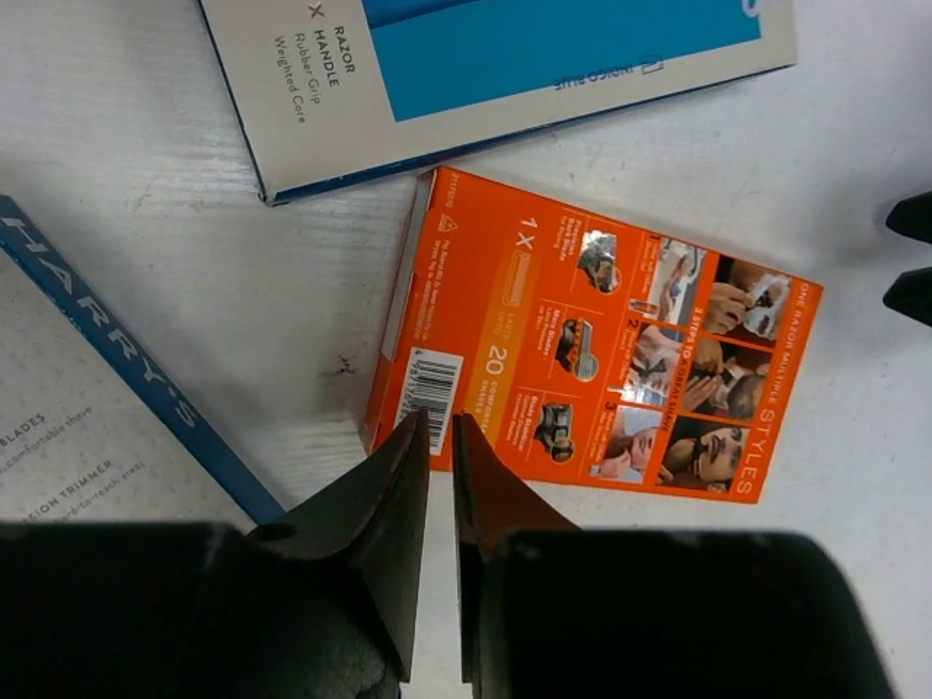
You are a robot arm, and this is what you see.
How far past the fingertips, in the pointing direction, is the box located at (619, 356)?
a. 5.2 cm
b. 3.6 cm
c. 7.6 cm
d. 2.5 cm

a

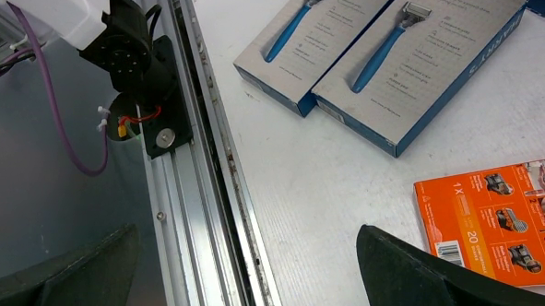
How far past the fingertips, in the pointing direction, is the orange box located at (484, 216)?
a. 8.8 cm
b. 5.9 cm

a

